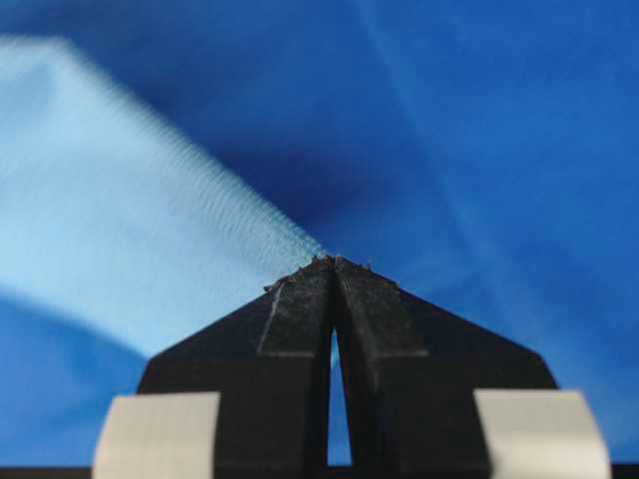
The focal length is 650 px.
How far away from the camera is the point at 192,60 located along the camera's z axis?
31.1 centimetres

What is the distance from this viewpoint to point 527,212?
301 millimetres

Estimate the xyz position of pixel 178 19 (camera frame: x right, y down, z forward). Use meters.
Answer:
(-0.067, -0.112, 0.315)

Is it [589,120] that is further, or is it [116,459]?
[589,120]

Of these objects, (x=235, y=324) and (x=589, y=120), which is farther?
(x=589, y=120)

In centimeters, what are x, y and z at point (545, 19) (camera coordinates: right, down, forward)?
(11.3, -11.3, 31.9)

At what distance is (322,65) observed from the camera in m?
0.312

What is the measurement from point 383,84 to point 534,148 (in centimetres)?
7.8

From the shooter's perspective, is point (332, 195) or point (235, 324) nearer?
point (235, 324)

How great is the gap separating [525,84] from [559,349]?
4.99 inches

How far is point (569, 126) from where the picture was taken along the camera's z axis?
12.20 inches

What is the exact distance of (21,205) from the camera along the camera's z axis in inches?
11.42

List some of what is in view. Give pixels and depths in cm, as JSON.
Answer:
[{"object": "towel", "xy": [121, 200], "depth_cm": 29.1}]

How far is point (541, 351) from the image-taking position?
0.289 metres

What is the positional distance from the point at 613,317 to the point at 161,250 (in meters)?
0.206

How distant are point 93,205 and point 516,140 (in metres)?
0.198

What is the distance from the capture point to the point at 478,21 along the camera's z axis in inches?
12.51

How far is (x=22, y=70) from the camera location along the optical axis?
299 millimetres
